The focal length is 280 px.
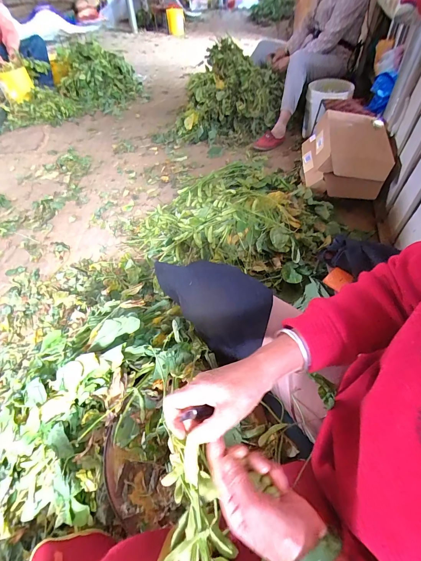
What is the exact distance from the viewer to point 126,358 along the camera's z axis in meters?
0.533

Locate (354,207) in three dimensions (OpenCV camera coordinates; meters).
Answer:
(0.628, -0.320, 1.218)

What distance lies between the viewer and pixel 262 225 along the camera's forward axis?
2.995 ft

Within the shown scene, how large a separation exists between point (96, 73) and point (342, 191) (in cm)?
163.3

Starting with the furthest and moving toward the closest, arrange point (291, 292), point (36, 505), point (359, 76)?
1. point (359, 76)
2. point (291, 292)
3. point (36, 505)

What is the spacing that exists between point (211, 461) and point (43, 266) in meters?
1.083

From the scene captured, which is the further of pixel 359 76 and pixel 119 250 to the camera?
pixel 359 76

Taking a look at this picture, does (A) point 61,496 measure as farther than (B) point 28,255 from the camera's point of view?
No

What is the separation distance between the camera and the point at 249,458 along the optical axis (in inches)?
12.03

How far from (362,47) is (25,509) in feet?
7.041

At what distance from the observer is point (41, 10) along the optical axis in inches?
57.06

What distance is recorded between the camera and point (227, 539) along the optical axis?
0.987 feet

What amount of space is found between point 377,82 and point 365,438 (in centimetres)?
152.7

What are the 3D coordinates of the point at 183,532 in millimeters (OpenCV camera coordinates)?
(-31, 281, 312)

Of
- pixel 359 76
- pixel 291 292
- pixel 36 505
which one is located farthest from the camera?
pixel 359 76

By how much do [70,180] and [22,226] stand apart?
36.9 cm

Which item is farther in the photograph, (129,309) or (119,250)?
(119,250)

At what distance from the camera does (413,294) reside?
0.996 feet

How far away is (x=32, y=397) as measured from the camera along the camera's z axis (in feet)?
1.756

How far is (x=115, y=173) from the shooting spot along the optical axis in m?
1.518

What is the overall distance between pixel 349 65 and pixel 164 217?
1.334 meters

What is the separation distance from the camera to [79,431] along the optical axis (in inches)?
21.43

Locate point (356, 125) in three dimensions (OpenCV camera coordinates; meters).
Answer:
(0.579, -0.618, 1.112)
